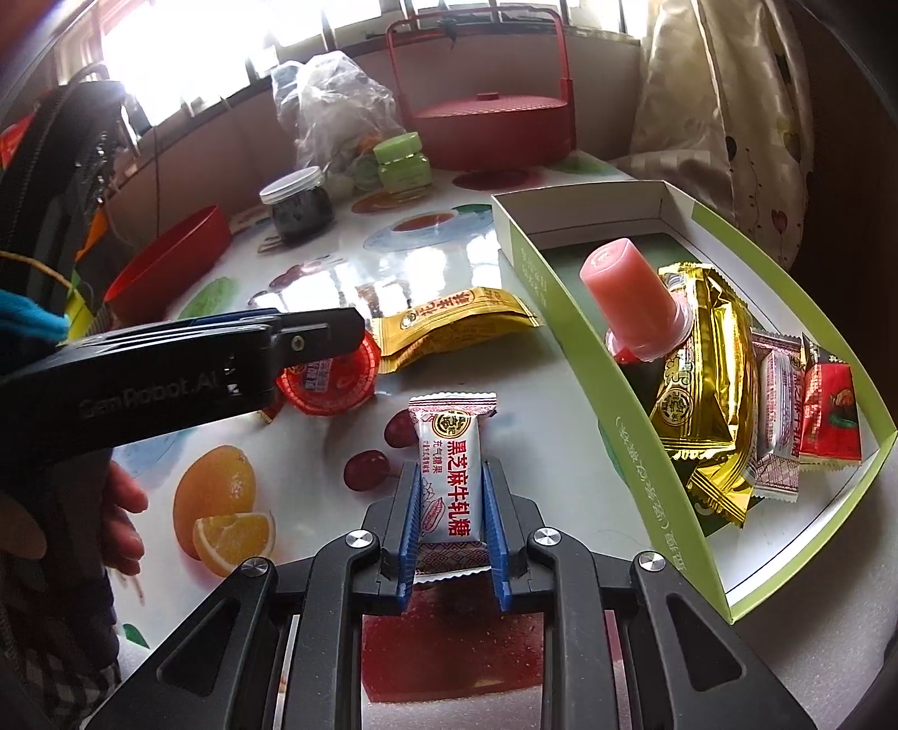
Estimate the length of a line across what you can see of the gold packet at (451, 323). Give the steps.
Physical span ≈ 2.7 cm
Endpoints: (443, 297), (460, 349)
Span in the image = sqrt((460 - 443)^2 + (349 - 297)^2) = 55 px
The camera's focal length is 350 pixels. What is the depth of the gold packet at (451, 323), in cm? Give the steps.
Distance from the camera = focal length * physical span / span in the image = 350 * 2.7 / 55 = 17.2 cm
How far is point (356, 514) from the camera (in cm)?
12.7
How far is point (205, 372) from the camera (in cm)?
6.1
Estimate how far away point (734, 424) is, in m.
0.092
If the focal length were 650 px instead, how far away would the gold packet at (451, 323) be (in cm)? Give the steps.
Distance from the camera = focal length * physical span / span in the image = 650 * 2.7 / 55 = 31.9 cm
